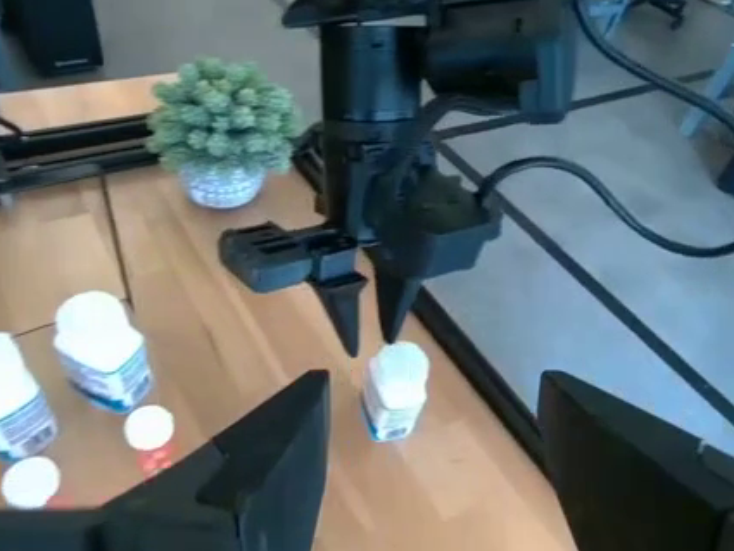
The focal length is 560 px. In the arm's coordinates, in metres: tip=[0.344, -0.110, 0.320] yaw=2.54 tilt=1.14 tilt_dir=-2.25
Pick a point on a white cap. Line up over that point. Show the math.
White cap: at (30, 479)
Going straight down, the gripper lands: below the picture
Gap right in the picture ≈ -0.168 m
Gap up in the picture ≈ 0.079 m
Picture right, in the arm's axes = (cos(yaw), sin(yaw)) = (cos(2.54), sin(2.54)) = (-0.824, 0.566)
Picture up, in the arm's axes = (-sin(yaw), cos(yaw)) = (-0.566, -0.824)
Move = gap right · picture right + gap up · picture up = -0.168 · (-0.824, 0.566) + 0.079 · (-0.566, -0.824) = (0.094, -0.160) m
New position = tip + move = (0.344, -0.110) + (0.094, -0.160) = (0.438, -0.270) m
Distance to move = √(0.094² + (-0.160)²) = 0.186 m
Lined up to begin with (within 0.02 m)? 0.186 ≥ 0.02, so no
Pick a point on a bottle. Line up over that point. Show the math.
Bottle: at (99, 342)
Going straight down, the gripper lands: below the picture
Gap right in the picture ≈ -0.156 m
Gap up in the picture ≈ 0.162 m
Picture right, in the arm's axes = (cos(yaw), sin(yaw)) = (cos(2.54), sin(2.54)) = (-0.824, 0.566)
Picture up, in the arm's axes = (-sin(yaw), cos(yaw)) = (-0.566, -0.824)
Move = gap right · picture right + gap up · picture up = -0.156 · (-0.824, 0.566) + 0.162 · (-0.566, -0.824) = (0.037, -0.222) m
New position = tip + move = (0.344, -0.110) + (0.037, -0.222) = (0.381, -0.332) m
Distance to move = √(0.037² + (-0.222)²) = 0.225 m
Lined up to begin with (within 0.02 m)? 0.225 ≥ 0.02, so no
